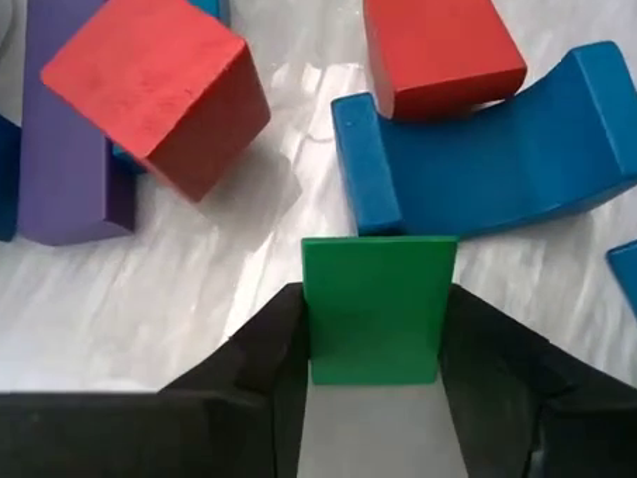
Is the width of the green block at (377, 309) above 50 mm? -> no
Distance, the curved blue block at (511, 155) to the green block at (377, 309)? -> About 50 mm apart.
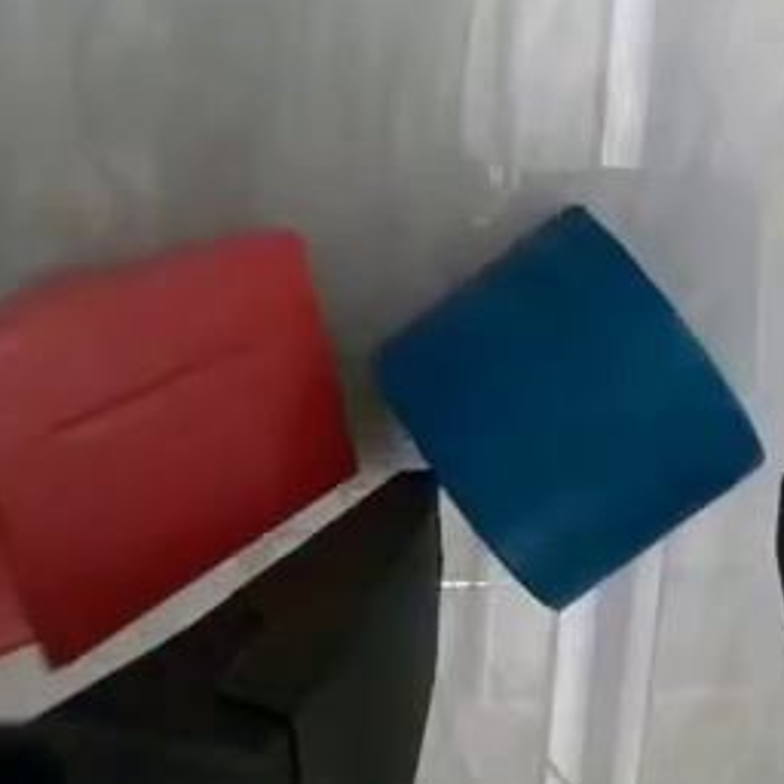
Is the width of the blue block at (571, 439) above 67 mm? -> no
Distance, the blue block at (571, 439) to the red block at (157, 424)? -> About 41 mm apart.
